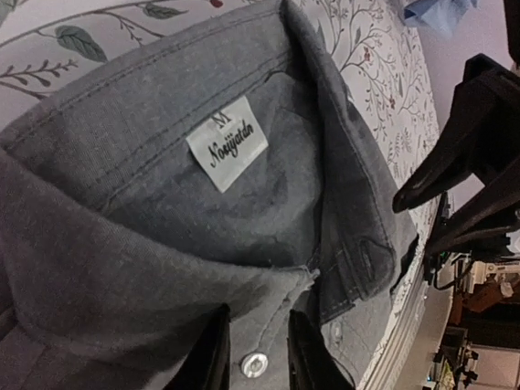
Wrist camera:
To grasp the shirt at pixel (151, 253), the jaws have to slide left.
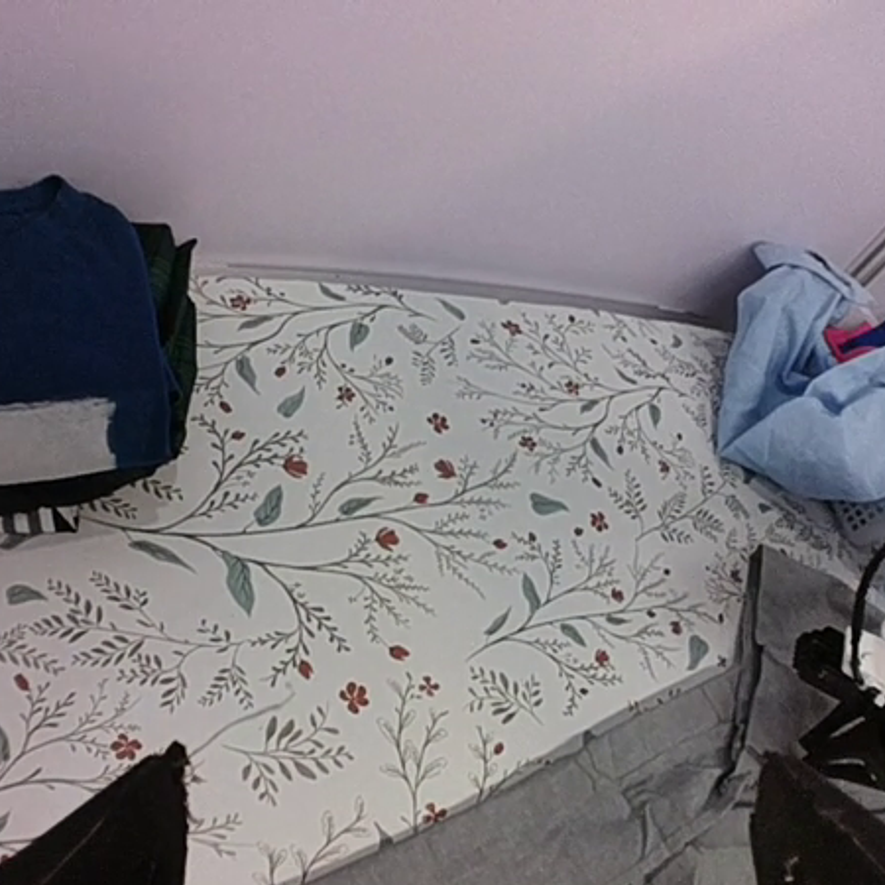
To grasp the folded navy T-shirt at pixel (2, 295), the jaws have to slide left.
